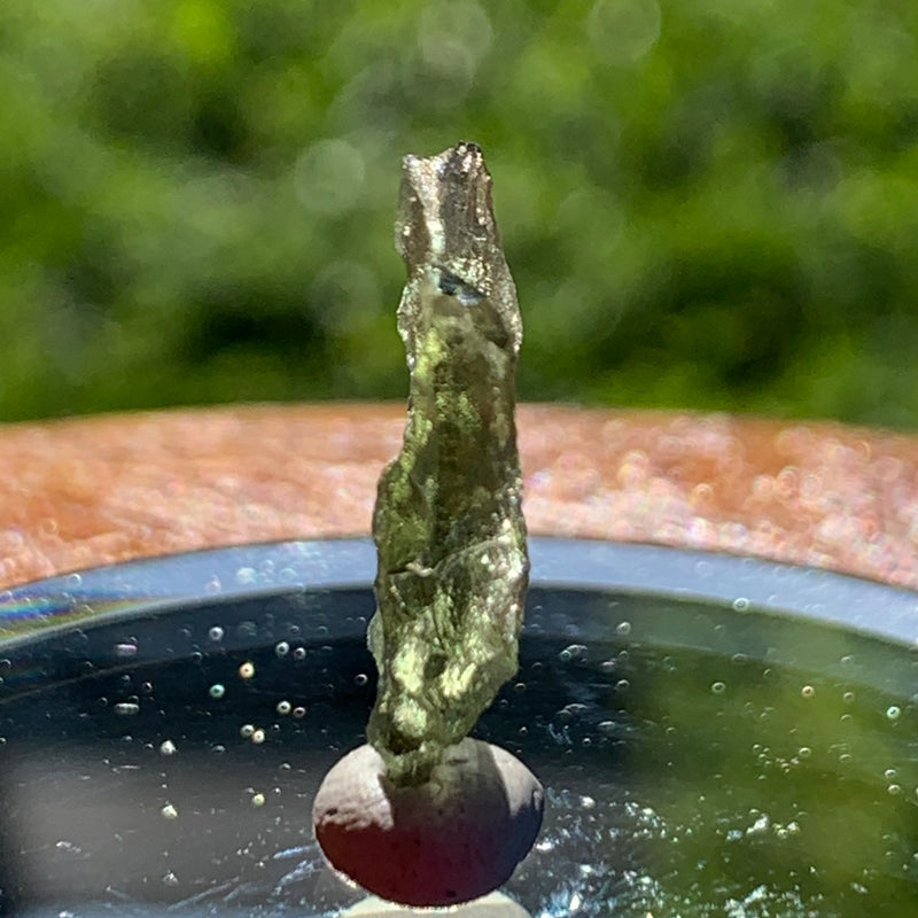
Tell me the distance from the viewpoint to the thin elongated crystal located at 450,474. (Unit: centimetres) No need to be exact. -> About 11 cm
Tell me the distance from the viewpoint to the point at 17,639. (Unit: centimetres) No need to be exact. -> About 14 cm
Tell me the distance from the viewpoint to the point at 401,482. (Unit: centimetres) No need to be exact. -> About 11 cm
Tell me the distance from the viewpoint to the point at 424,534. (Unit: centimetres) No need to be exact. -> About 11 cm
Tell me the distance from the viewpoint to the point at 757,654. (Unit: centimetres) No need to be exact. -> About 14 cm
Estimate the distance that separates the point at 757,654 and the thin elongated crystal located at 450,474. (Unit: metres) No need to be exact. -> About 0.04 m
